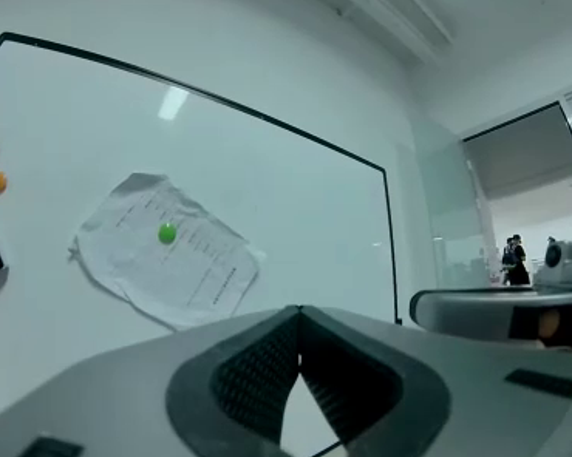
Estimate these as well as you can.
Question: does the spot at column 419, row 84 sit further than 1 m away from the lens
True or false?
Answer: True.

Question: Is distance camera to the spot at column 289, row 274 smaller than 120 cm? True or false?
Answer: True.

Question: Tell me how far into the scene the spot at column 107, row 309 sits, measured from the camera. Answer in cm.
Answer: 31.4 cm.

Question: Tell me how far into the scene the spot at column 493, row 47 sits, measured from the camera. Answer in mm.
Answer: 1254 mm.

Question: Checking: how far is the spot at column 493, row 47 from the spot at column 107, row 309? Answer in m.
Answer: 2.909 m.

